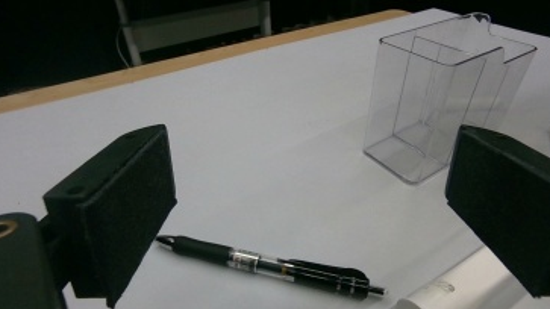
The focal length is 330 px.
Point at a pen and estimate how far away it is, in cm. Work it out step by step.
Location: (340, 280)
Edges: (165, 236), (385, 291)
Size in pixels = sqrt((385 - 165)^2 + (291 - 236)^2) = 227 px
Actual size ≈ 14.3 cm
Depth = focal length * actual size / size in pixels = 330 * 14.3 / 227 = 20.8 cm
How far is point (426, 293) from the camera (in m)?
0.169
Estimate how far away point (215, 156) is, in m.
0.302
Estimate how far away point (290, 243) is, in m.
0.225
